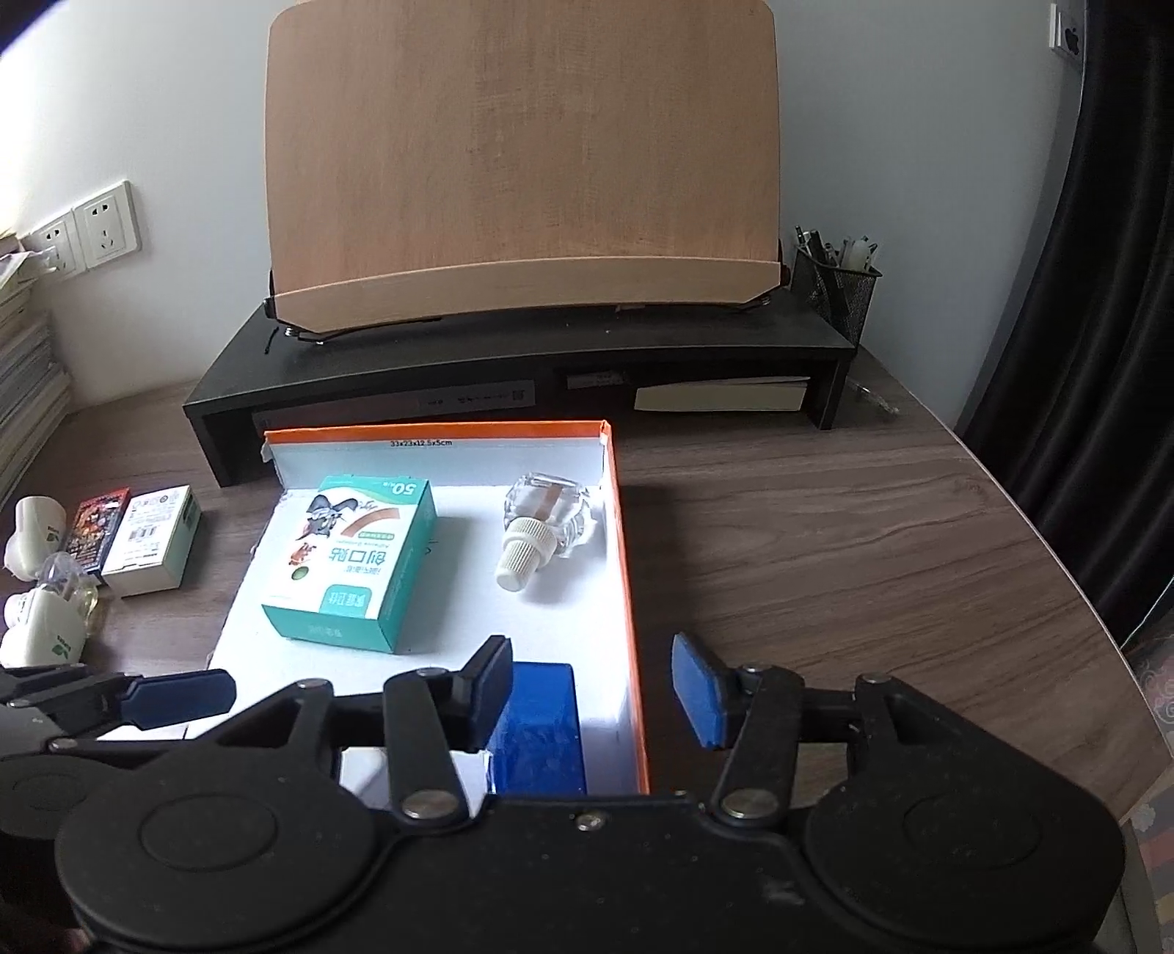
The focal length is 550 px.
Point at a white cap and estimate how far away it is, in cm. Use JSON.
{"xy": [527, 544], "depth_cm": 27.8}
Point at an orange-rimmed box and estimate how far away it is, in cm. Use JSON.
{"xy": [572, 614], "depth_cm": 27.7}
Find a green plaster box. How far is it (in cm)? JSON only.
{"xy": [344, 581], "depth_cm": 24.8}
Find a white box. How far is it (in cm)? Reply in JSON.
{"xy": [152, 541], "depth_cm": 27.1}
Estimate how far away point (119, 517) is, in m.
0.298
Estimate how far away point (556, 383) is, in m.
0.427
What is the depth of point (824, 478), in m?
0.368
